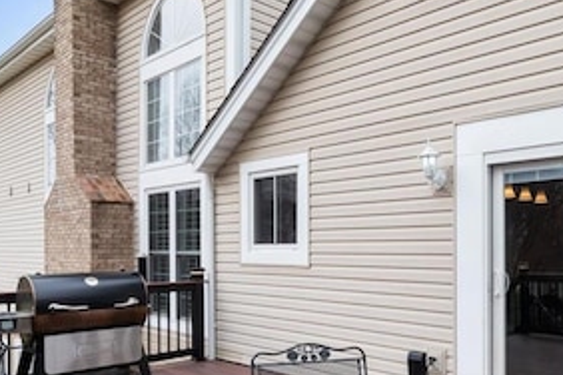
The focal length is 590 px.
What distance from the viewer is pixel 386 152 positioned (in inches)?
203

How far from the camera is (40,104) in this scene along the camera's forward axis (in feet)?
41.4

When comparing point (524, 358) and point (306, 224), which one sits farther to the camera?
point (306, 224)

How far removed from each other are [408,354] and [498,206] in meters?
1.47

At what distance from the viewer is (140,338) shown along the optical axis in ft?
19.1

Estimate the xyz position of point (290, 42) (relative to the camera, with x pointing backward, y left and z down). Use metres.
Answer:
(-5.89, -0.13, -1.39)

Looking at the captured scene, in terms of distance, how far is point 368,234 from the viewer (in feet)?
17.3

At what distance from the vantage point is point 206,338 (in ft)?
23.5

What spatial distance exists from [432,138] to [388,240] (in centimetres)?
97

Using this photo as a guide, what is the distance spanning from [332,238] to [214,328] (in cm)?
233

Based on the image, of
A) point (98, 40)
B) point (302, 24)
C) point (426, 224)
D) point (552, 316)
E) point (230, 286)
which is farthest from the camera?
point (98, 40)

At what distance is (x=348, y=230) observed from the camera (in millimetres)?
5486

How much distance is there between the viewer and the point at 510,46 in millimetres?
4295

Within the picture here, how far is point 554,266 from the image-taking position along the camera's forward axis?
12.8 feet

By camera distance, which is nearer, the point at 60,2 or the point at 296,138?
the point at 296,138

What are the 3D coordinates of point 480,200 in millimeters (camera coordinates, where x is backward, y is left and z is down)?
(-4335, -1531, 102)

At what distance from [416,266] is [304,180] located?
162 cm

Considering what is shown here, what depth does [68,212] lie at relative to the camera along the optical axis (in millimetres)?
9144

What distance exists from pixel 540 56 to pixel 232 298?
4353 millimetres

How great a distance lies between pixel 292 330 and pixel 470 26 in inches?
135

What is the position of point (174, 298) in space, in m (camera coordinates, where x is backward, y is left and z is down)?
(-8.17, 1.42, 1.54)

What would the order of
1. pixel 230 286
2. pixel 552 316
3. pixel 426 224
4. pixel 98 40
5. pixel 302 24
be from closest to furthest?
pixel 552 316 < pixel 426 224 < pixel 302 24 < pixel 230 286 < pixel 98 40
